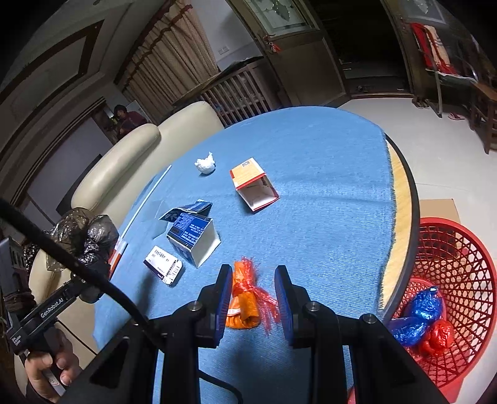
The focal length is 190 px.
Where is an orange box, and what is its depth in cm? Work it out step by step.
Location: (254, 187)
Edges: (239, 193), (267, 176)
Size in the image = sqrt((267 - 239)^2 + (193 - 176)^2) = 33 px
Real size: about 4.6 cm
Distance from the camera = focal length * real size / size in the image = 190 * 4.6 / 33 = 26.5 cm
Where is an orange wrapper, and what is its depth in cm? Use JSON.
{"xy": [252, 306], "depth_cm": 16.5}
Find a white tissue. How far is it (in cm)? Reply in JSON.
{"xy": [206, 166], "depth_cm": 46.1}
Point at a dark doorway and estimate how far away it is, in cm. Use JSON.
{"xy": [366, 76], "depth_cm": 219.9}
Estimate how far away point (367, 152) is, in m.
0.258
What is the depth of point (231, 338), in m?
0.177
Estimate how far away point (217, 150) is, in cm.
58.5
